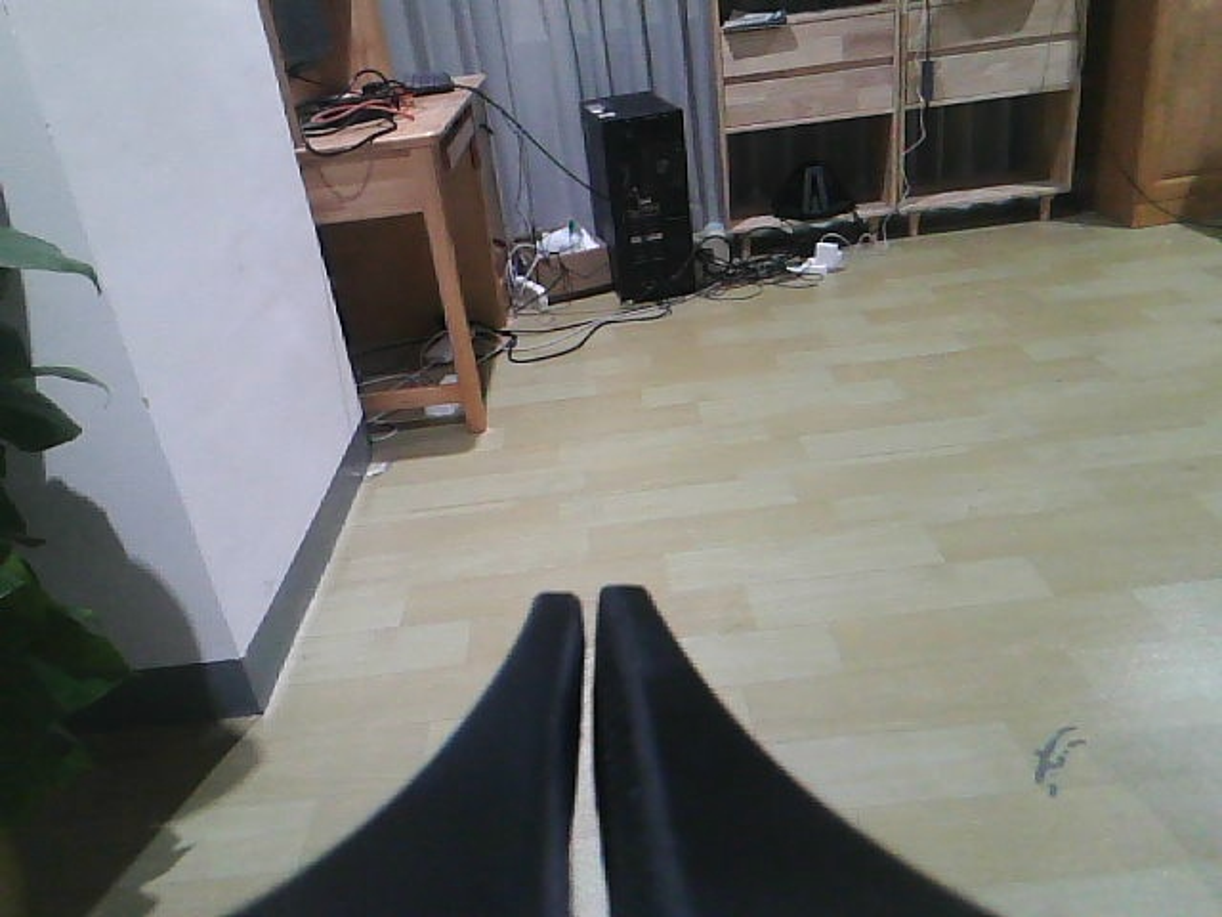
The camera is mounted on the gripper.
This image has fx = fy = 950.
(1) Before I do anything, I need to know how wide the black computer tower near (640,191) is. [feet]
Solution: About 0.9 feet
(2) How long do you think the black computer tower near (640,191) is? [feet]
Solution: About 2.2 feet
(3) closest to cam between the wooden desk near (403,172) and the black computer tower near (640,191)?
Solution: The wooden desk
